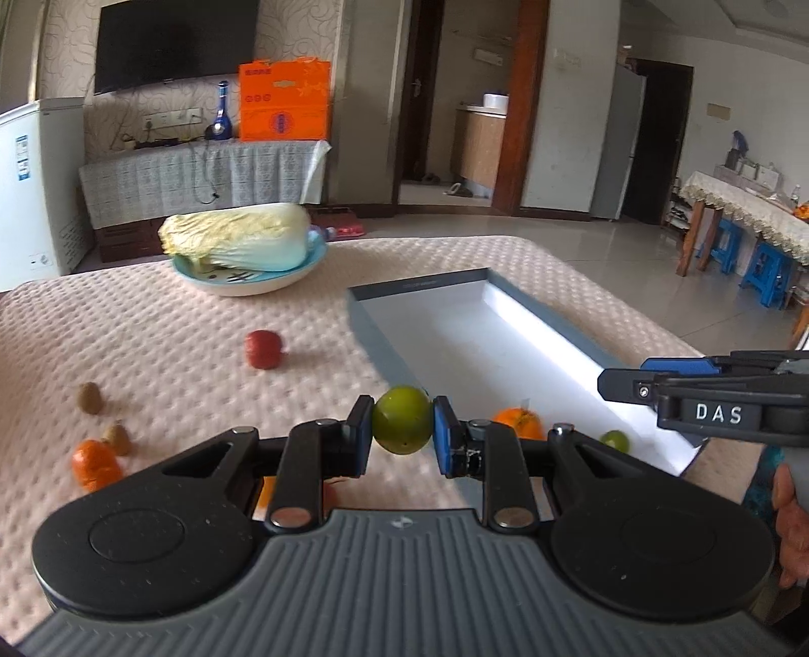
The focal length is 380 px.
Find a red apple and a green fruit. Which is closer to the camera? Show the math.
Red apple: pixel (262, 345), depth ≈ 29.6 cm
Green fruit: pixel (403, 411), depth ≈ 13.3 cm
Depths: 13.3 < 29.6
Closer: green fruit
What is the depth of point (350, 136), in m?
1.959
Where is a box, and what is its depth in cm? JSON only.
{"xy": [284, 96], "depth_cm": 139.5}
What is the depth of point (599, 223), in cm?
309.6
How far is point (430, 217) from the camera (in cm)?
250.1
